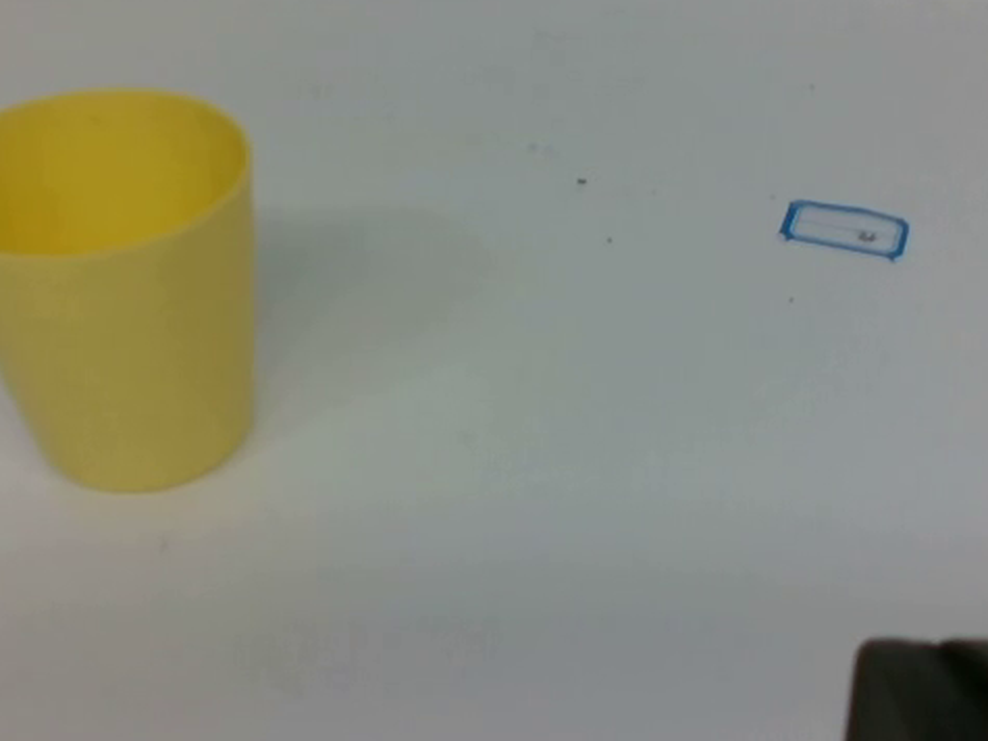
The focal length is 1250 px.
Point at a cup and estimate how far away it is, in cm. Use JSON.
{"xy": [86, 215], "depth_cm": 33.8}
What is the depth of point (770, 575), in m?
0.287
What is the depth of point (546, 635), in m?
0.277
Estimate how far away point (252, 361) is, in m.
0.327
